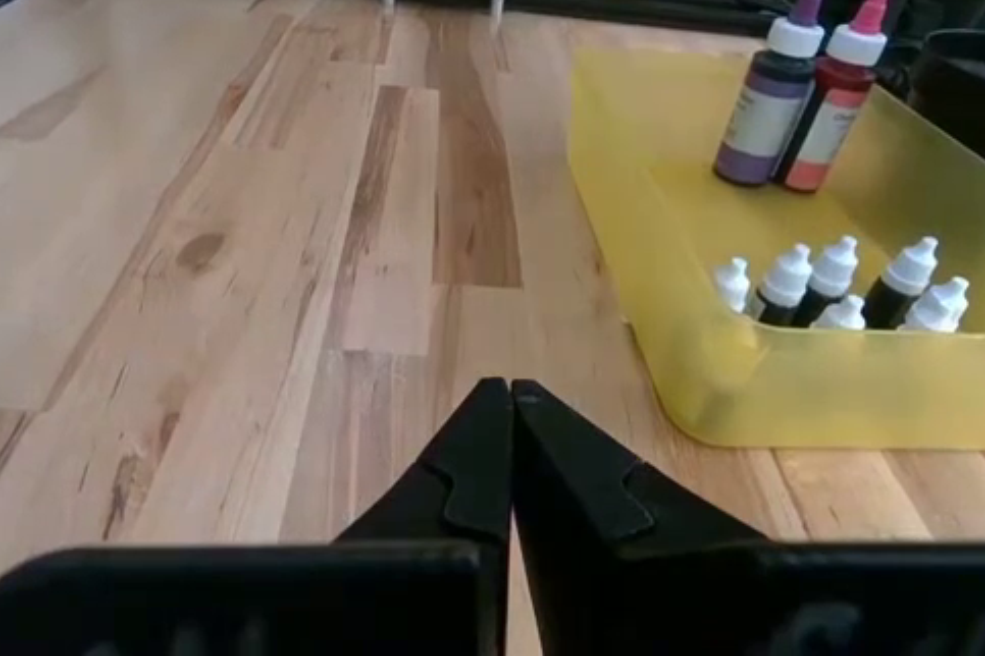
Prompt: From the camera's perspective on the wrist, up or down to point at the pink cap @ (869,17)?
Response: Camera frame says up.

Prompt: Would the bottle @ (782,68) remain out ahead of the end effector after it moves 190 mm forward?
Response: Yes.

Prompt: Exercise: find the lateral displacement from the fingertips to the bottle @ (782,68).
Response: Estimate: 180 mm right.

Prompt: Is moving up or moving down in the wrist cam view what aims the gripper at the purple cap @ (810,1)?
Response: Needs to go up.

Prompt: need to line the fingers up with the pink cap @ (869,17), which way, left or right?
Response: Easy: right.

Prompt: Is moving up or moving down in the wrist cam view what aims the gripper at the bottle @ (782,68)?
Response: Up, in the image.

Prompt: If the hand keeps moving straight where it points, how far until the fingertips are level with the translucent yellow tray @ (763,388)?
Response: Something like 107 mm.

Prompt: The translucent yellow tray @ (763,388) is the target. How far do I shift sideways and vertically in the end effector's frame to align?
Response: Go 100 mm right and 56 mm down.

